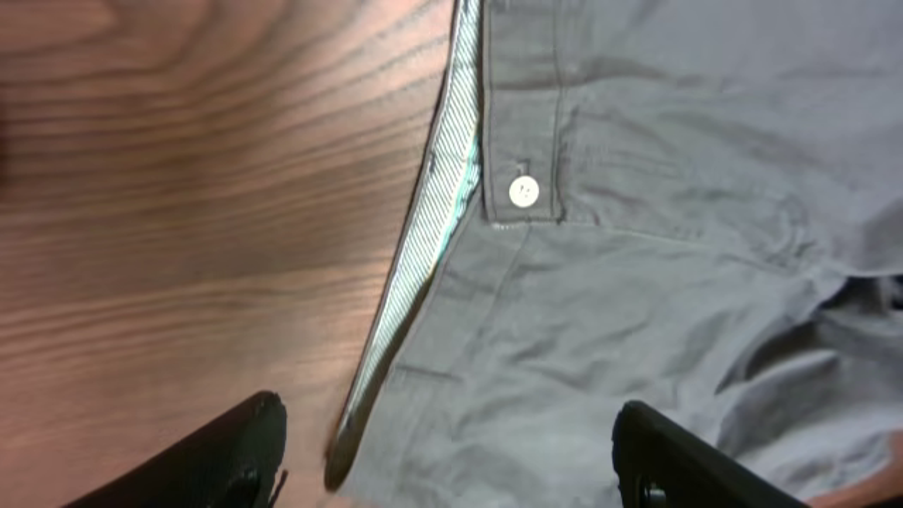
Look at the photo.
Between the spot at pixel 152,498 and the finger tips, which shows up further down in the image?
the spot at pixel 152,498
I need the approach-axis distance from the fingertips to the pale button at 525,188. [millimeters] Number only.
166
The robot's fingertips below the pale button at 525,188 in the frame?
yes
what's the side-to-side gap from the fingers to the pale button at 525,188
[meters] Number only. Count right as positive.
0.039
